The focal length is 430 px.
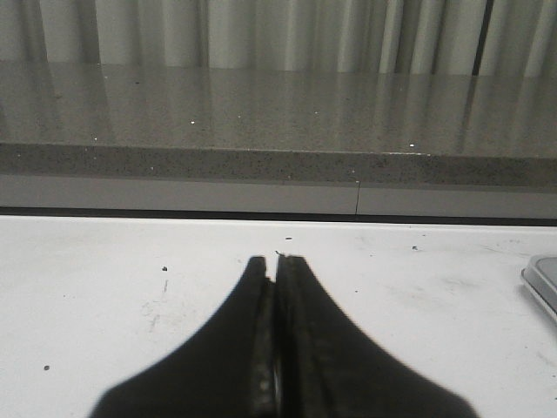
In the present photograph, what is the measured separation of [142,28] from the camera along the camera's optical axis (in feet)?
3.607

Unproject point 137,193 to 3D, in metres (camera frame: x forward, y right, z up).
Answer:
(0.539, -0.178, -0.005)

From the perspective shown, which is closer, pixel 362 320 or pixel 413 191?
pixel 362 320

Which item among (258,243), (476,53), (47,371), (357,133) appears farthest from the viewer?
(476,53)

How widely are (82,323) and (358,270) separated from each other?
268 mm

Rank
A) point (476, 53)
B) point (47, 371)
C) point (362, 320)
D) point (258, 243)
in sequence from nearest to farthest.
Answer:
point (47, 371), point (362, 320), point (258, 243), point (476, 53)

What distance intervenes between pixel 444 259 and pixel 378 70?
0.749 m

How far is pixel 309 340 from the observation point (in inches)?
3.00

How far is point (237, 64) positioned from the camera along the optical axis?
111.0 cm

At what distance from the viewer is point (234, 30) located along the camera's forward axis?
107.1cm

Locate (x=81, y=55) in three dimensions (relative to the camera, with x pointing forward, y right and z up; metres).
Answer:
(1.112, -0.511, 0.347)

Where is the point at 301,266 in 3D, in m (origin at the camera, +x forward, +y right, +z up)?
(0.112, 0.006, -0.020)

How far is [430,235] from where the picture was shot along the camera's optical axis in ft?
1.719

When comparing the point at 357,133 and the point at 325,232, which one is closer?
the point at 325,232

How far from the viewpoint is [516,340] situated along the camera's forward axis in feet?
1.190

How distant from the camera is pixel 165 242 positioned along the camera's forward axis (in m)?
0.494

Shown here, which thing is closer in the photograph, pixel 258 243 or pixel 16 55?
pixel 258 243

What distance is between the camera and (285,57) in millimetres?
1090

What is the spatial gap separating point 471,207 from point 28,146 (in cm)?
54.8

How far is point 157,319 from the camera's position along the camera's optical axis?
1.235 feet

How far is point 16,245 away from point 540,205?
627 millimetres

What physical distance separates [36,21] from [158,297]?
98.2cm

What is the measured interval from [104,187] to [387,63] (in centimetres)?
80.4
